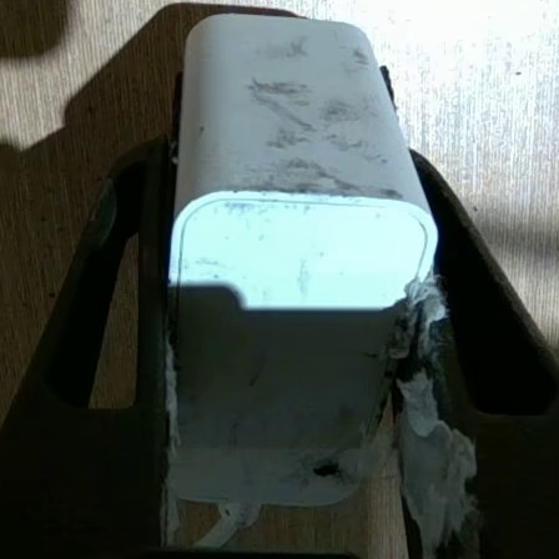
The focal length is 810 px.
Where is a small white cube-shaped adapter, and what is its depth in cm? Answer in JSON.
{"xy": [301, 226], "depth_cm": 9.3}
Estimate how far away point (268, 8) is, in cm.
14.3
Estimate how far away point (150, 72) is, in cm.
14.6
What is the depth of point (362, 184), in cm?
9.4
